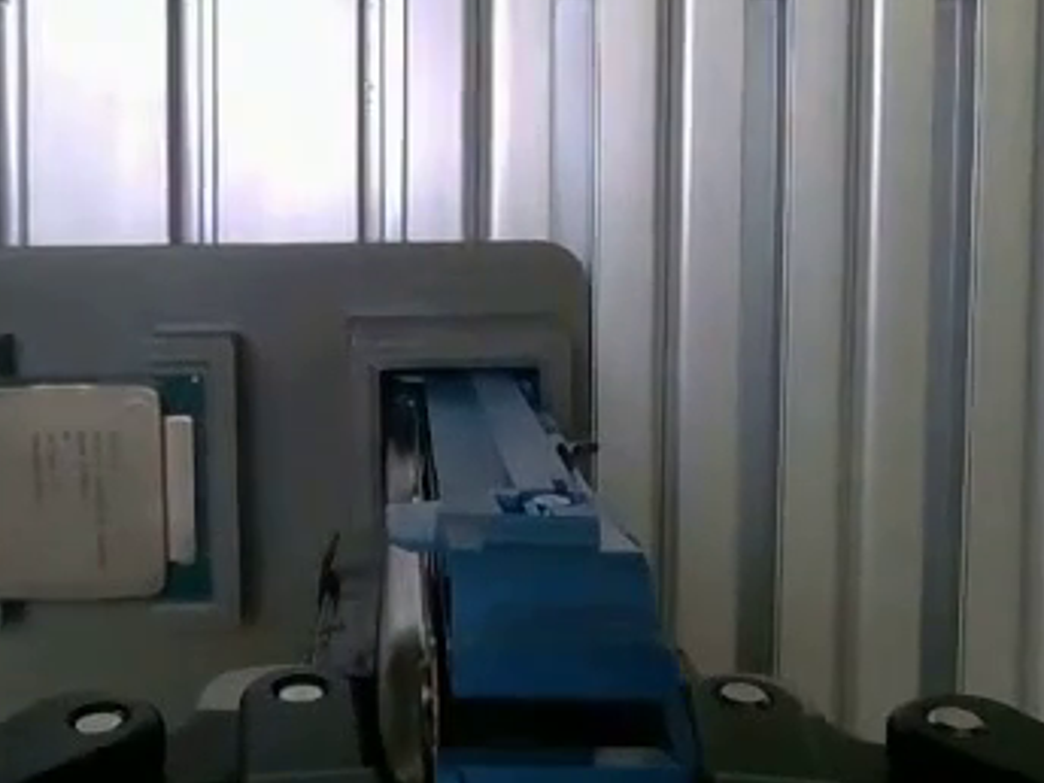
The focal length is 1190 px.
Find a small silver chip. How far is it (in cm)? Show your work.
Pixel: (68, 456)
Opposite edges: (66, 386), (66, 599)
Size in pixels = 599 − 386 = 213 px
Actual size ≈ 4.2 cm
Depth = focal length × actual size ÷ size in pixels = 1190 × 4.2 ÷ 213 = 23.5 cm
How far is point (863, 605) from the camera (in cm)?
25.2
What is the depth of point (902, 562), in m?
0.252
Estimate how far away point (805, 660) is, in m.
0.252
